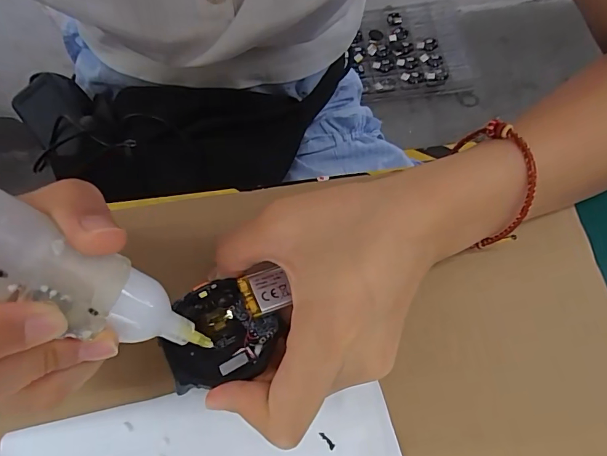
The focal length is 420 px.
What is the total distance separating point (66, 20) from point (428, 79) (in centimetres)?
91.3

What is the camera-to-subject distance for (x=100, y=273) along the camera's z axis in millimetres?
139

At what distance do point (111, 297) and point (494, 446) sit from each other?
227 millimetres

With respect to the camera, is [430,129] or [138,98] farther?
[430,129]

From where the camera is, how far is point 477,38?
1.165 metres

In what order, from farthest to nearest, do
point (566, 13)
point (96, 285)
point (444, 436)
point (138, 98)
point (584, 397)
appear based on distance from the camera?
point (566, 13), point (138, 98), point (444, 436), point (584, 397), point (96, 285)

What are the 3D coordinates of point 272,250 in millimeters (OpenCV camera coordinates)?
(-13, 10, 177)

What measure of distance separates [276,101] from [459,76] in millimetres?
887

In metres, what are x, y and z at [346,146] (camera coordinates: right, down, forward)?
(0.045, -0.085, 0.436)

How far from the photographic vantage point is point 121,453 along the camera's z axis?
0.631ft

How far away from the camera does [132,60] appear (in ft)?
1.267

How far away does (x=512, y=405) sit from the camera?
0.795ft

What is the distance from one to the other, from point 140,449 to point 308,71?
0.334m

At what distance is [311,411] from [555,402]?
0.157 m

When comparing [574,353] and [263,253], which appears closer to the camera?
[263,253]

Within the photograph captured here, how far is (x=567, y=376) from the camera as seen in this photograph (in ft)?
0.735

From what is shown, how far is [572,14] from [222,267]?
56.49 inches

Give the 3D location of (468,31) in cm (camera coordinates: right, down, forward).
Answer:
(46.8, -55.7, 118.4)

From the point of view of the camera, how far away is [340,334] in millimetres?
148

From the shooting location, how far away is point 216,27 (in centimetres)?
27.8

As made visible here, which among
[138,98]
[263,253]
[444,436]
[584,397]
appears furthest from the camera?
[138,98]

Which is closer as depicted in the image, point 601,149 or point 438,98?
point 601,149

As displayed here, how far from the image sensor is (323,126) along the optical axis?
1.471 ft
